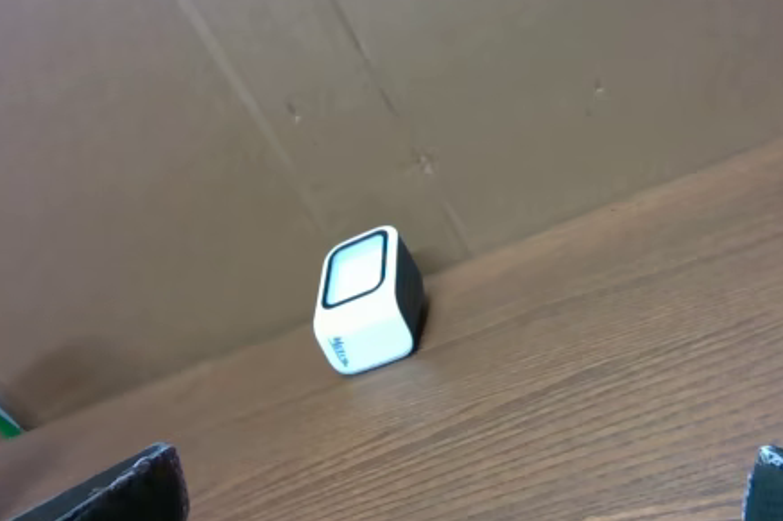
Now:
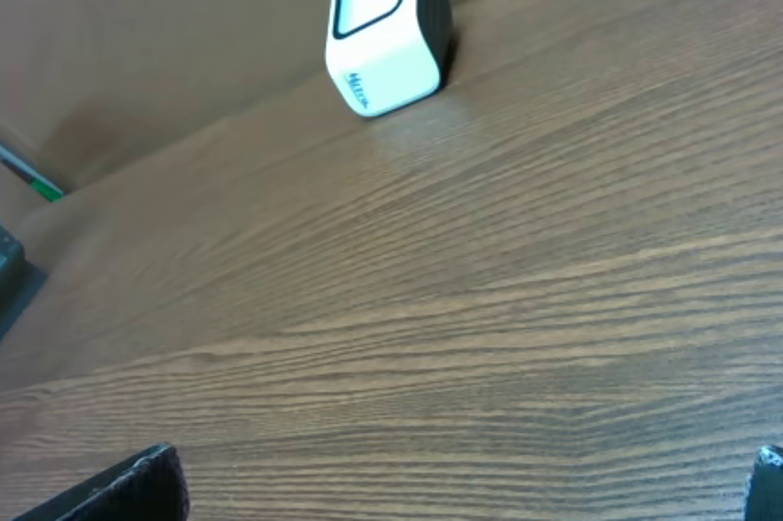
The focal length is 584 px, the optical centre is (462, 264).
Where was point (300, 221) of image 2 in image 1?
[278, 474]
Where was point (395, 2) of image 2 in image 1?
[377, 282]
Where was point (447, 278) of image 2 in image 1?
out of view
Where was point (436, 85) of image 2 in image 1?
[409, 349]
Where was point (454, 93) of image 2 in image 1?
[425, 358]
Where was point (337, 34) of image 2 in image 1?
[325, 305]
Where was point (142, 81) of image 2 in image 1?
[133, 326]
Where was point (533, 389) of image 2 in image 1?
out of view
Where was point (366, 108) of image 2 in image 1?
[346, 366]
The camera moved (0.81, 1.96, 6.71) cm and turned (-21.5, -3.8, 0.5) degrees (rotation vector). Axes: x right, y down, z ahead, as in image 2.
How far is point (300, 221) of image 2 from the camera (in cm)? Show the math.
Match in image 1: (278, 474)
Lens distortion: small
Without the rotation = (278, 474) rotated by (21.5, 3.8, -0.5) degrees = (330, 246)
Shift in x = 330 - 300 = 30 px
Pixels from centre = 330 - 462 = -132 px
Depth = (focal length * move right - pixels from centre * move ahead) / shift = (584 * 0.81 - (-132) * 6.71) / 30 = (473.04 - (-885.72)) / 30 = 1358.76 / 30 = 45.3 cm
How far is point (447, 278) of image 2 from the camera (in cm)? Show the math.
Match in image 1: out of view, so can't triangulate
Depth ~ 31.6 cm
